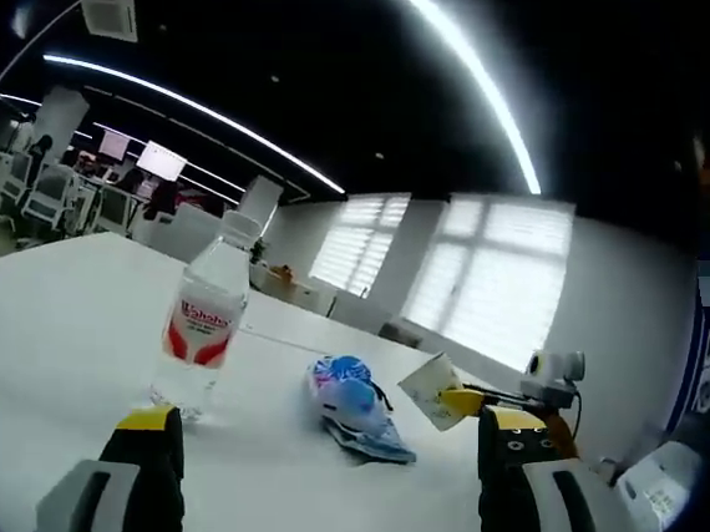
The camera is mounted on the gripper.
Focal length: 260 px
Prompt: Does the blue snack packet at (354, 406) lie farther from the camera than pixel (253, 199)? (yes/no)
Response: no

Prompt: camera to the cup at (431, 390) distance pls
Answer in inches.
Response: 10.3 inches

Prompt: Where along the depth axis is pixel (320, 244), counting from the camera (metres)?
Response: 5.300 metres

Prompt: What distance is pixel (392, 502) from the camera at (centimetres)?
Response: 16.8 centimetres

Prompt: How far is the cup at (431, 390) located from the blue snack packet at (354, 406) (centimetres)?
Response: 8.9 centimetres

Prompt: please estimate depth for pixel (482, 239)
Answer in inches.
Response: 112.9 inches

